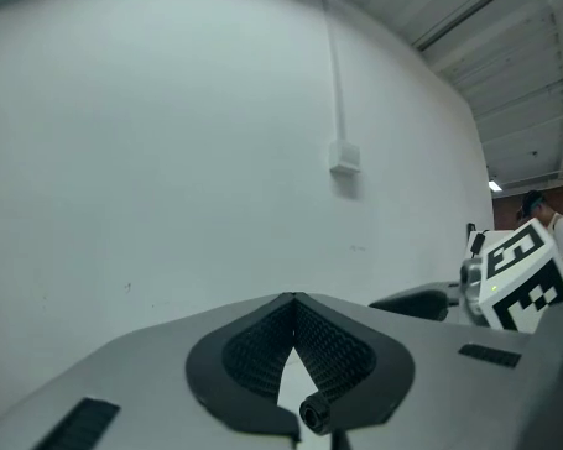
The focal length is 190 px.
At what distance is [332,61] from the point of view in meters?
0.54

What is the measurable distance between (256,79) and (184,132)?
0.26m

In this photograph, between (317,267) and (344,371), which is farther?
(317,267)

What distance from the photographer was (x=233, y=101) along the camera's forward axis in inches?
16.49

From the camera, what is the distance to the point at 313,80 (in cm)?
50.5

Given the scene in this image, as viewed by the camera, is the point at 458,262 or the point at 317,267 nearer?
the point at 317,267

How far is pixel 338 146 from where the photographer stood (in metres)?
0.47

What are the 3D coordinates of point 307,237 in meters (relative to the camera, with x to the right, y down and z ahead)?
(0.066, 0.034, 0.477)

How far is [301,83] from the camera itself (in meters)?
0.49

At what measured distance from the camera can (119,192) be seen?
1.097 ft

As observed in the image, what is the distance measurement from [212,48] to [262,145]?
0.36 meters

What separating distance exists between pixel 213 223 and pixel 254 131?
0.25 metres

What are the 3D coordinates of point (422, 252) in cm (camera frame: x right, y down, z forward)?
(57.2, 12.8, 65.2)

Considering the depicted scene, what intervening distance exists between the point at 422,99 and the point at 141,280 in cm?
144.0

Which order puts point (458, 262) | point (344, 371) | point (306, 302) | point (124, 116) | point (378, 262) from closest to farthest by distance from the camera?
point (344, 371), point (306, 302), point (124, 116), point (378, 262), point (458, 262)

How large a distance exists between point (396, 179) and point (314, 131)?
14.54 inches

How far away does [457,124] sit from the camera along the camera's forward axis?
933 millimetres

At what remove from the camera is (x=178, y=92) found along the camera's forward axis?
0.37 m

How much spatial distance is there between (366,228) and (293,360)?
1.424ft

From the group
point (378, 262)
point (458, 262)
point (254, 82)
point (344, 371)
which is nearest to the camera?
point (344, 371)

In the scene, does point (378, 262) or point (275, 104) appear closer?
point (275, 104)

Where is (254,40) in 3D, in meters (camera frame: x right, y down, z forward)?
(-0.099, -0.602, 0.438)

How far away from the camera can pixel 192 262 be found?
1.263ft
